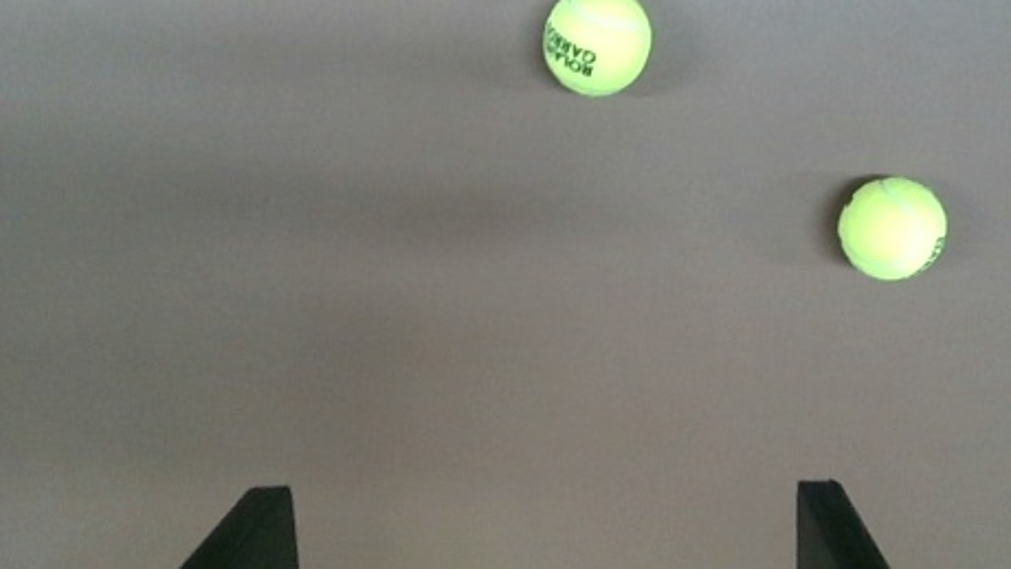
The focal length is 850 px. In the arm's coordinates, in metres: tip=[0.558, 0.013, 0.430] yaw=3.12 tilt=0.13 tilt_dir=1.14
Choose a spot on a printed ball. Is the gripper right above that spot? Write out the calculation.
Printed ball: at (598, 42)
Spot straight below the gripper: (614, 125)
Error right in the image ≈ -0.007 m
Error up in the image ≈ 0.061 m
Image right, in the arm's axes = (cos(yaw), sin(yaw)) = (cos(3.12), sin(3.12)) = (-1.000, 0.022)
Image up, in the arm's axes = (-sin(yaw), cos(yaw)) = (-0.022, -1.000)
Move = error right × image right + error up × image up = -0.007 × (-1.000, 0.022) + 0.061 × (-0.022, -1.000) = (0.006, -0.061) m
Goal = tip + move = (0.558, 0.013) + (0.006, -0.061) = (0.564, -0.048) m
Length of the move = √(0.006² + (-0.061)²) = 0.061 m
Lined up (within 0.02 m)? 0.061 ≥ 0.02, so no
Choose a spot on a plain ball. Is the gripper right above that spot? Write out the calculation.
Plain ball: at (895, 225)
Spot straight below the gripper: (614, 125)
Error right in the image ≈ 0.179 m
Error up in the image ≈ -0.055 m
Image right, in the arm's axes = (cos(yaw), sin(yaw)) = (cos(3.12), sin(3.12)) = (-1.000, 0.022)
Image up, in the arm's axes = (-sin(yaw), cos(yaw)) = (-0.022, -1.000)
Move = error right × image right + error up × image up = 0.179 × (-1.000, 0.022) + (-0.055) × (-0.022, -1.000) = (-0.178, 0.059) m
Goal = tip + move = (0.558, 0.013) + (-0.178, 0.059) = (0.380, 0.072) m
Length of the move = √((-0.178)² + 0.059²) = 0.188 m
Lined up (within 0.02 m)? 0.188 ≥ 0.02, so no
